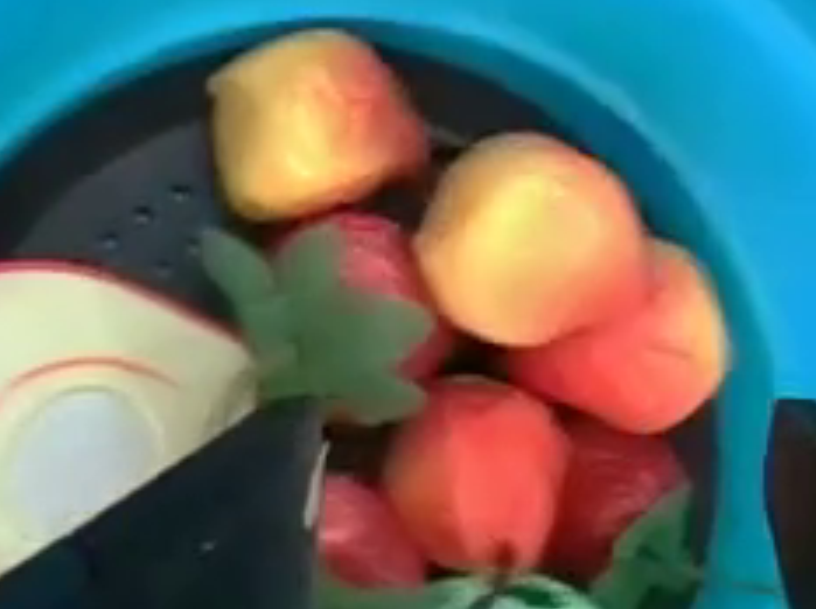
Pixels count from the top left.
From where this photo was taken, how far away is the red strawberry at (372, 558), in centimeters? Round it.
17
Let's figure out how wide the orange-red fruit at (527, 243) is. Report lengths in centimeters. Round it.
3
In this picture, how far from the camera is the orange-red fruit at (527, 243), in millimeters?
157
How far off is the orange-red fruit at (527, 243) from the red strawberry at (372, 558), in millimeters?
52
